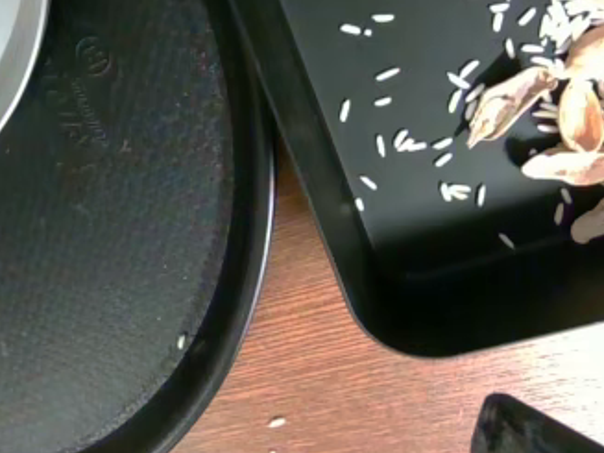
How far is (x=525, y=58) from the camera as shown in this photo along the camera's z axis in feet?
0.664

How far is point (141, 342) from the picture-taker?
244 mm

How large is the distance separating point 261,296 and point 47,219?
9.1 cm

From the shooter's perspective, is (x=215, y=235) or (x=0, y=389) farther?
(x=0, y=389)

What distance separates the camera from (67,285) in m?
0.237

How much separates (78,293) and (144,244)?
3.8 cm

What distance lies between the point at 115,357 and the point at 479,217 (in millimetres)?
153

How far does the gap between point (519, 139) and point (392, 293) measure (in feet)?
0.217

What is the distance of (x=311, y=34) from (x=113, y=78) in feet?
0.234

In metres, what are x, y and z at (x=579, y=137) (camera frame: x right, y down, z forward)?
(0.085, -0.028, 0.206)

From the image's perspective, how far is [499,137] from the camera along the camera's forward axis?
211mm

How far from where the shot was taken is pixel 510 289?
0.215 m

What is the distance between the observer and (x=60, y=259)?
0.766 ft

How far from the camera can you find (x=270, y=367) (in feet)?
0.809

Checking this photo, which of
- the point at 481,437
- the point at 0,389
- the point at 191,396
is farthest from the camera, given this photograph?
the point at 0,389

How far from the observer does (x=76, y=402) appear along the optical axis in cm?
25.7

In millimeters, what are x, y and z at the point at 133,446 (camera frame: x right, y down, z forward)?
(-71, 93, 248)

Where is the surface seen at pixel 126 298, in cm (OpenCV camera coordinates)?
(-7.2, 3.0, 23.8)

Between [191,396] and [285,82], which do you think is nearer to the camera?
[285,82]

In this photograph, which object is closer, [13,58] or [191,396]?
[13,58]

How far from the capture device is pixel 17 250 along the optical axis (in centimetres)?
23.3

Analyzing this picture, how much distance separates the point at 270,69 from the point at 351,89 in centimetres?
3.0

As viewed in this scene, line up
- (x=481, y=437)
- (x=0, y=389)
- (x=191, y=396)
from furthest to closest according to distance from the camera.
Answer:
(x=0, y=389), (x=191, y=396), (x=481, y=437)
